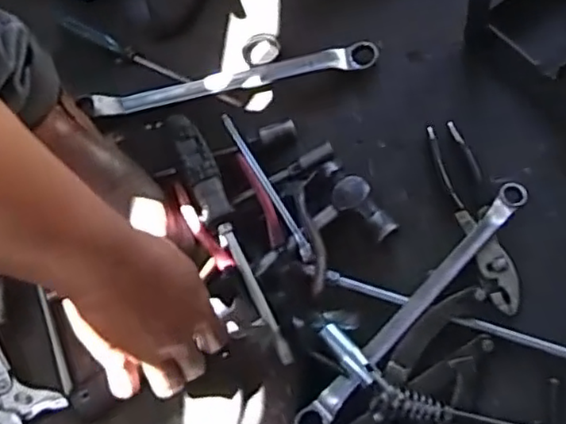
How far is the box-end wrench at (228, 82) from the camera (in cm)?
68.1
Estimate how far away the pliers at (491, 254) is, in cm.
58.7
